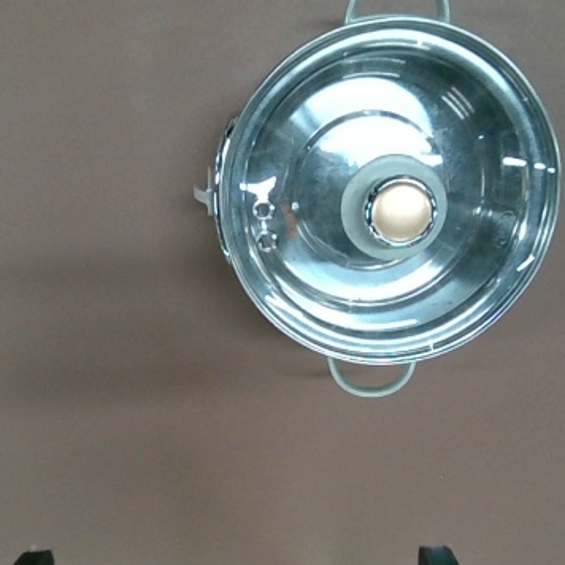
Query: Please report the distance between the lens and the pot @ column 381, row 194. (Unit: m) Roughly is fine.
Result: 0.38 meters
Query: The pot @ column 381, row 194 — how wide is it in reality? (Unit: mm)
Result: 242 millimeters
